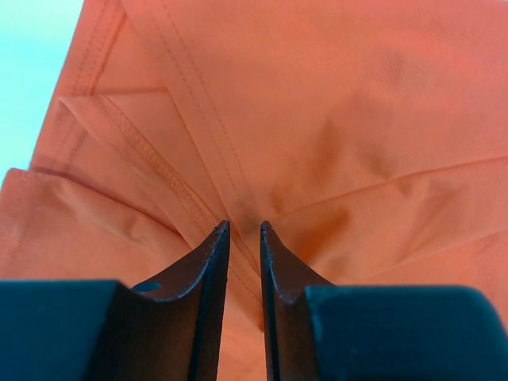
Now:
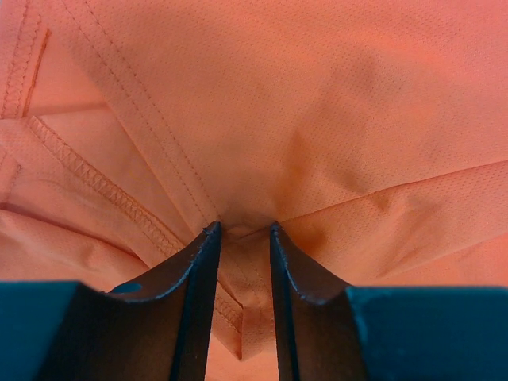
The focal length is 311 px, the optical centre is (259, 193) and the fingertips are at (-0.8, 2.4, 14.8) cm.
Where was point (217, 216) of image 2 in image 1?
[250, 196]
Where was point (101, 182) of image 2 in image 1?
[153, 155]
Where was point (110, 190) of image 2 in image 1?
[159, 163]
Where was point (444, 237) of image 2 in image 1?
[461, 224]
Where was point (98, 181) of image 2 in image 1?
[150, 154]
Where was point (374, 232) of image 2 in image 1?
[396, 216]
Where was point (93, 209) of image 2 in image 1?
[142, 180]
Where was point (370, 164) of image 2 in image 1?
[395, 151]
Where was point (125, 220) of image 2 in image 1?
[169, 193]
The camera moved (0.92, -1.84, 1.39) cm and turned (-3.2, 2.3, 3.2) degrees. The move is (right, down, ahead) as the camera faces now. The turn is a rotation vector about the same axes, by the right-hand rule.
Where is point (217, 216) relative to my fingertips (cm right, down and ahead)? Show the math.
In image 1: (250, 196)
Lens distortion: small
Without the rotation = (250, 196) rotated by (3.2, -2.3, -3.2) degrees = (237, 179)
Disparity in y = 179 − 216 = -37 px
Pixels from centre = 179 − 193 = -14 px
Depth = (focal length × move down − pixels from centre × move ahead) / disparity = (311 × (-1.84) − (-14) × 1.39) / (-37) = (-572.24 − (-19.46)) / (-37) = -552.78 / (-37) = 14.9 cm
Right of the camera = (x − centre x) × depth / focal length = (217 − 259) × 14.9 / 311 = -2.0 cm
Down from the camera = (y − centre y) × depth / focal length = (216 − 193) × 14.9 / 311 = 1.1 cm
Offset = (right, down, depth) − fingertips = (-2.0, 1.1, 14.9) − (-0.8, 2.4, 14.8) = (-1.2, -1.3, 0.1) cm
If I closed now, would that point be between the fingertips? maybe
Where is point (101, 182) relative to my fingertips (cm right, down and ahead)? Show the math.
In image 1: (153, 155)
Lens distortion: small
Without the rotation = (153, 155) rotated by (3.2, -2.3, -3.2) degrees = (135, 143)
Disparity in y = 143 − 182 = -39 px
Pixels from centre = 143 − 193 = -50 px
Depth = (focal length × move down − pixels from centre × move ahead) / disparity = (311 × (-1.84) − (-50) × 1.39) / (-39) = (-572.24 − (-69.5)) / (-39) = -502.74 / (-39) = 12.9 cm
Right of the camera = (x − centre x) × depth / focal length = (101 − 259) × 12.9 / 311 = -6.6 cm
Down from the camera = (y − centre y) × depth / focal length = (182 − 193) × 12.9 / 311 = -0.5 cm
Offset = (right, down, depth) − fingertips = (-6.6, -0.5, 12.9) − (-0.8, 2.4, 14.8) = (-5.8, -2.9, -1.9) cm
If I closed now, would that point be between the fingertips? no
